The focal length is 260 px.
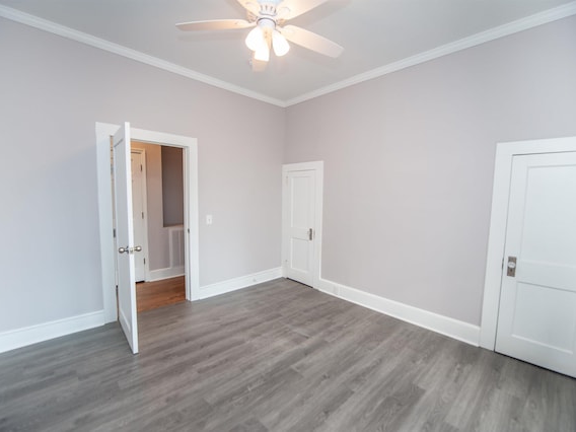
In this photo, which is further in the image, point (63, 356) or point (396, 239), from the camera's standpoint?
point (396, 239)

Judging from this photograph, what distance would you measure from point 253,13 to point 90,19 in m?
1.80

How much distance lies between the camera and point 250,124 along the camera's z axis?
412 cm

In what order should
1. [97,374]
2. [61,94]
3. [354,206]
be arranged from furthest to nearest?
[354,206] → [61,94] → [97,374]

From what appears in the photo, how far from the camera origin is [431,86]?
2877mm

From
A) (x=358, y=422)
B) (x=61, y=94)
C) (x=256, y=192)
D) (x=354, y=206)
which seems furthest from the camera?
(x=256, y=192)

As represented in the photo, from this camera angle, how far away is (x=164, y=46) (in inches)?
111

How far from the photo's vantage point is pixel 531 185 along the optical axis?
7.61ft

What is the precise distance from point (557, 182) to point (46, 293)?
4.81 m

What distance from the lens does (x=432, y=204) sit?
2.91m

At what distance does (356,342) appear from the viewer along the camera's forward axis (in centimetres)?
269

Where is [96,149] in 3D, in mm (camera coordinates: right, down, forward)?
(-2020, -701, 2772)

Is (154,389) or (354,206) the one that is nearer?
(154,389)

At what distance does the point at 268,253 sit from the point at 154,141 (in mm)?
2407

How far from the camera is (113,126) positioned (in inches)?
112

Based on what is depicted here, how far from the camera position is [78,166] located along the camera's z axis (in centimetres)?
269

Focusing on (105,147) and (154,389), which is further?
(105,147)

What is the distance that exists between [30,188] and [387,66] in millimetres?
4005

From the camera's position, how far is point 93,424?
168 cm

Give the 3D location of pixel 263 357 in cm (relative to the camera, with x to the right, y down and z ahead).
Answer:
(-23, 131, 242)

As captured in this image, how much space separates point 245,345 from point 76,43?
3461 mm

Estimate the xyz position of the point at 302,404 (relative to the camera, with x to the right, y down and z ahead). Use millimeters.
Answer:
(106, 1362, 1892)

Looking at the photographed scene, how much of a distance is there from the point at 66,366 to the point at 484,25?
4768 mm
